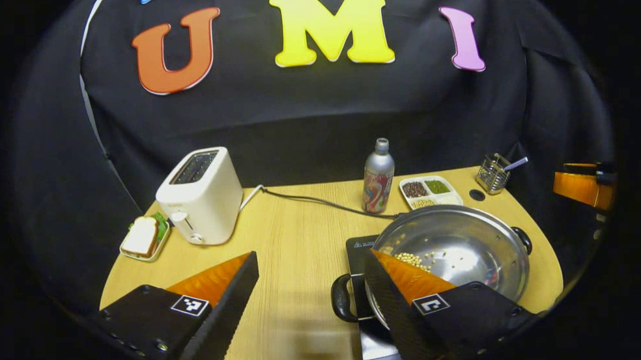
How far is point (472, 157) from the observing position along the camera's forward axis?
0.66m

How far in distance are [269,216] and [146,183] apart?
530 mm

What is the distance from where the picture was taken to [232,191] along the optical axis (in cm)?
40.6

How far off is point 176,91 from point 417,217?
25.14 inches

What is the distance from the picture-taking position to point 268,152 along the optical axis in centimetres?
55.1

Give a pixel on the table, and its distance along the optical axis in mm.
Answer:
(290,256), 332 mm

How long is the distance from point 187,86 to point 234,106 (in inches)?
6.33

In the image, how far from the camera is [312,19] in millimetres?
352

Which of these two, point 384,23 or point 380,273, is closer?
point 380,273

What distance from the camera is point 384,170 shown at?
1.172ft

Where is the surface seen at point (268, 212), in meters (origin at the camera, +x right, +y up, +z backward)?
(-0.111, -0.080, -0.430)

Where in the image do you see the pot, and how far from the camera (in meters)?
(454, 253), 0.266 meters

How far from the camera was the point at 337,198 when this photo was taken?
0.46 metres

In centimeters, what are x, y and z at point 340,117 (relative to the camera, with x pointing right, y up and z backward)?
(5.3, 18.5, -52.1)

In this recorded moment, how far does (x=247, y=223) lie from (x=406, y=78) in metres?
0.56

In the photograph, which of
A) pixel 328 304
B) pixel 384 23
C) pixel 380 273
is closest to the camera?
pixel 380 273

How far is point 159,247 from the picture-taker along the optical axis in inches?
12.23

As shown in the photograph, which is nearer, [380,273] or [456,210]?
[380,273]

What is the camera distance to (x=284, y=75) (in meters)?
0.44

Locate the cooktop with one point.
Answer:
(378, 347)
